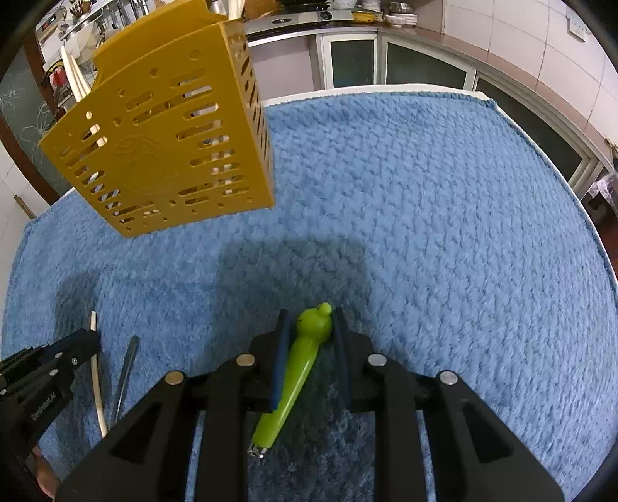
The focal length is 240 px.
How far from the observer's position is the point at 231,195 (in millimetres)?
154

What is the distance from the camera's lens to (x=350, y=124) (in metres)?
0.21

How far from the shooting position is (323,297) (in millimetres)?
133

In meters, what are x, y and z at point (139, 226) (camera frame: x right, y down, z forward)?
(-0.143, -0.023, 0.163)

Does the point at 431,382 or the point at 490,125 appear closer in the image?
the point at 431,382

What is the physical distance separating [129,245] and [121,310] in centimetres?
6.1

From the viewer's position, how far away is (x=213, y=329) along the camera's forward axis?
129mm

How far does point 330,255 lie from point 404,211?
0.06 metres

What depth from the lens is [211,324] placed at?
130 millimetres

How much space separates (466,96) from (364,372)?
39.9cm

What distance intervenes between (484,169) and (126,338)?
0.34 metres

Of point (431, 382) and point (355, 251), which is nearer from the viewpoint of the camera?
point (431, 382)

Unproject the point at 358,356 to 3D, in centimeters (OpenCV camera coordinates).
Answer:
(1.8, 3.7, 7.8)

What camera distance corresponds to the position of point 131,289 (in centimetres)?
14.7

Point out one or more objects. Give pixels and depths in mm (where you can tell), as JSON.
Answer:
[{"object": "chopstick", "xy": [96, 379]}, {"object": "green frog-headed utensil handle", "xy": [297, 366], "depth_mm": 105}, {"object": "towel", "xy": [443, 231], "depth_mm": 146}, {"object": "grey utensil", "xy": [126, 374], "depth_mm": 113}]

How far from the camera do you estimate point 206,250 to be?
0.16 meters

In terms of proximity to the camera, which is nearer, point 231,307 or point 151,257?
point 231,307

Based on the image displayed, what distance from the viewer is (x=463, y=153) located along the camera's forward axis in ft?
0.61
